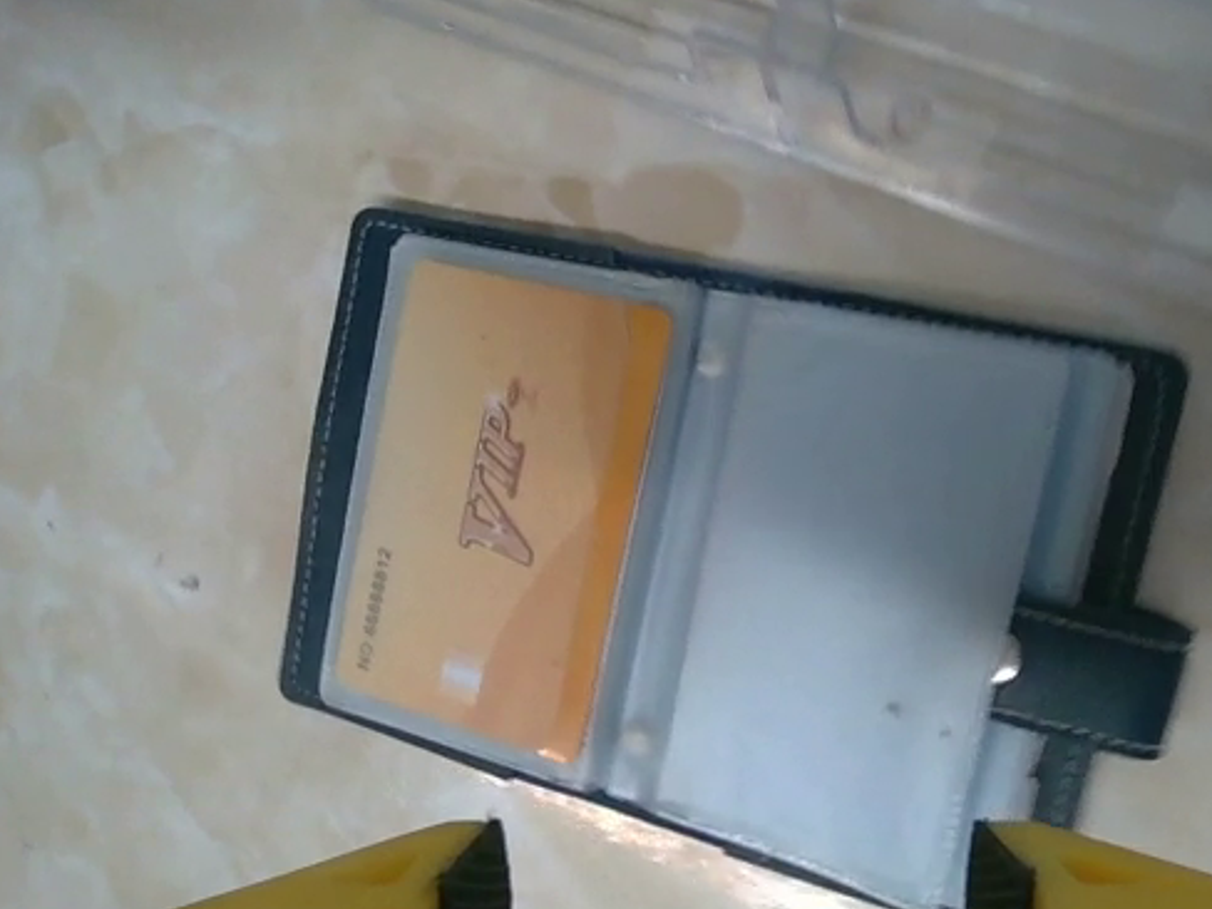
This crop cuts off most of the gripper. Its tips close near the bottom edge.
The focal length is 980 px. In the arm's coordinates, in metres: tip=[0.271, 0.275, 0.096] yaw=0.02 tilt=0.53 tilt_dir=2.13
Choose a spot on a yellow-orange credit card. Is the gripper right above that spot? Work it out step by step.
Yellow-orange credit card: at (525, 383)
Spot straight below the gripper: (862, 708)
Offset right in the picture ≈ -0.062 m
Offset up in the picture ≈ 0.056 m
Picture right, in the arm's axes = (cos(yaw), sin(yaw)) = (cos(0.02), sin(0.02)) = (1.000, 0.020)
Picture up, in the arm's axes = (-sin(yaw), cos(yaw)) = (-0.020, 1.000)
Move = offset right × picture right + offset up × picture up = -0.062 × (1.000, 0.020) + 0.056 × (-0.020, 1.000) = (-0.063, 0.055) m
Target = tip + move = (0.271, 0.275) + (-0.063, 0.055) = (0.208, 0.330) m
Length of the move = √((-0.063)² + 0.055²) = 0.084 m
Lined up (within 0.02 m)? 0.084 ≥ 0.02, so no
